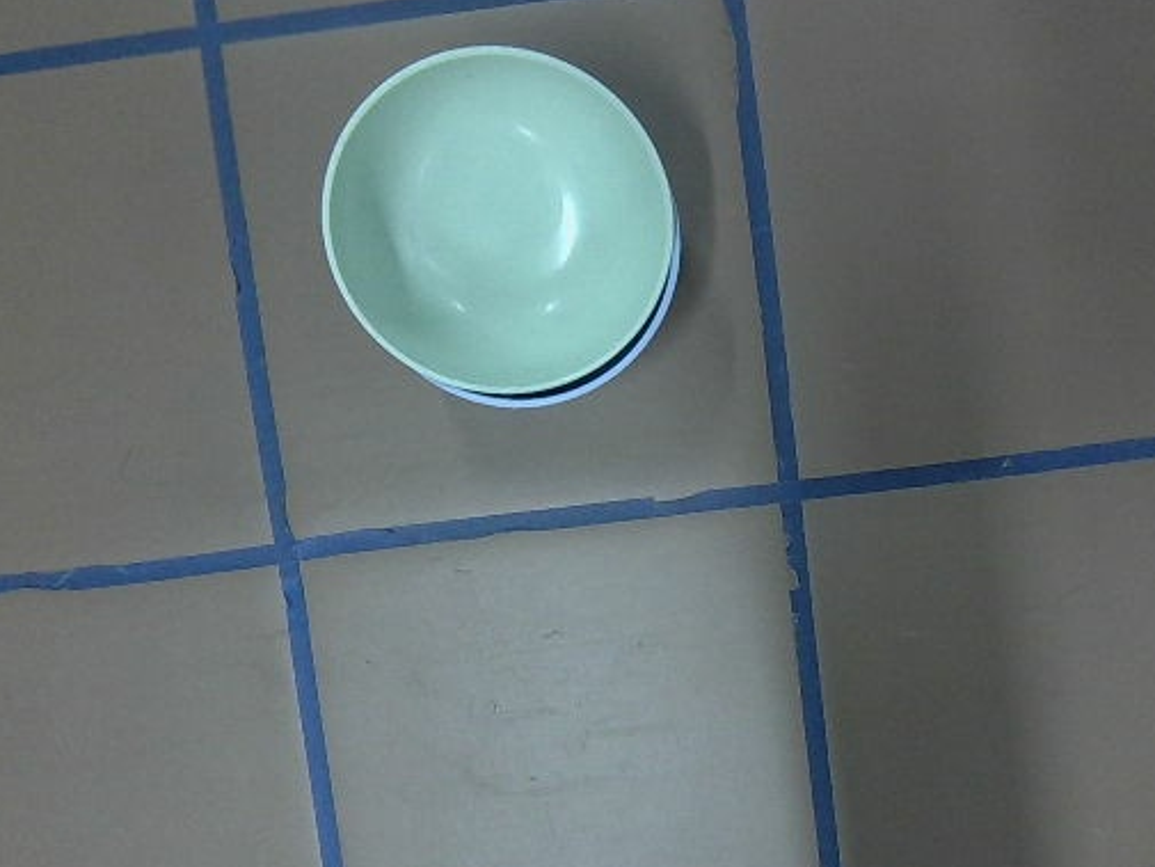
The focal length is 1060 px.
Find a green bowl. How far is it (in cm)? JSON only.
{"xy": [497, 209], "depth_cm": 47.6}
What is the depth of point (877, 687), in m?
0.509
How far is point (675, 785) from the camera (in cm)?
51.5
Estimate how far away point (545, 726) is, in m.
0.514
